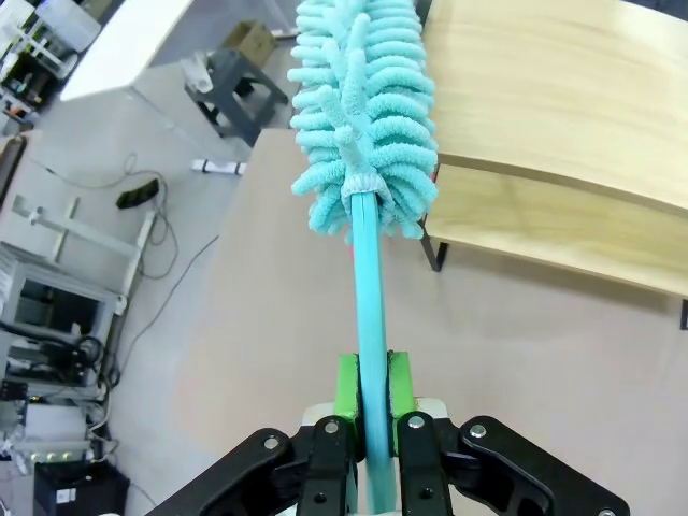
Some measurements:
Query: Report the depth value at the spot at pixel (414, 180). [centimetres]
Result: 14.0
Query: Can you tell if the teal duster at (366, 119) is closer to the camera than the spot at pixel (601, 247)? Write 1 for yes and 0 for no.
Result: 1
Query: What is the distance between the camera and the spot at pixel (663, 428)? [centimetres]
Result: 39.0
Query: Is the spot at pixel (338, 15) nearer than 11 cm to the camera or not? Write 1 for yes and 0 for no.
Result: 0
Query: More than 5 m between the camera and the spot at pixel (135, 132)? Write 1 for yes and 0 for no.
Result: 0
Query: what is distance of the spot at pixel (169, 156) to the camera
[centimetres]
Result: 208.6
